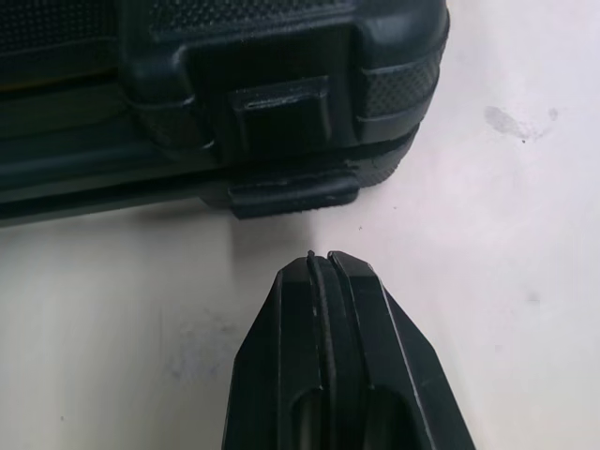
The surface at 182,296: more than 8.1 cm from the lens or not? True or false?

True.

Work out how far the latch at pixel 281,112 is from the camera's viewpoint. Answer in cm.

Approx. 7.1 cm.

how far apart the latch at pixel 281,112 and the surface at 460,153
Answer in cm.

Approx. 8.1 cm.

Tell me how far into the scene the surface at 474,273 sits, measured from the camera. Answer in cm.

Approx. 11.4 cm.

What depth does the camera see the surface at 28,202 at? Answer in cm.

Approx. 10.4 cm.

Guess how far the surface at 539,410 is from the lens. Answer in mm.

Approx. 102 mm.

